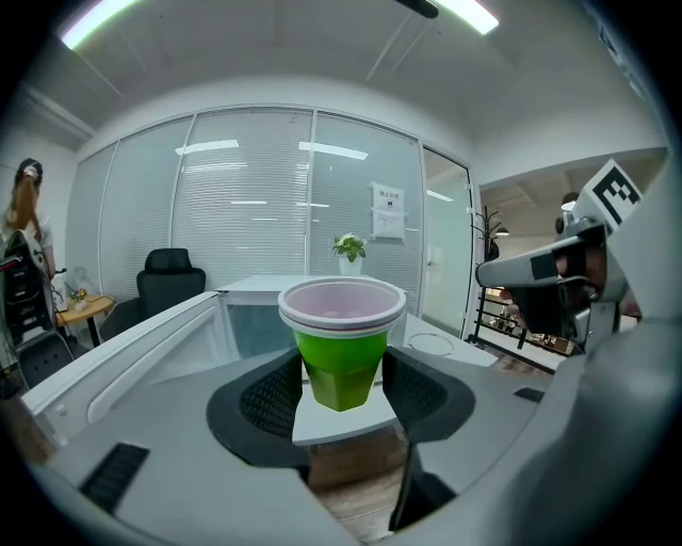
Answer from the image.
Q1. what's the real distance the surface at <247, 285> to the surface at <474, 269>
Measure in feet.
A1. around 8.0 feet

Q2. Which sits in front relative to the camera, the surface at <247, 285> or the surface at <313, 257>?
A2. the surface at <247, 285>

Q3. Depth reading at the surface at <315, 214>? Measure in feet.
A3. around 4.0 feet

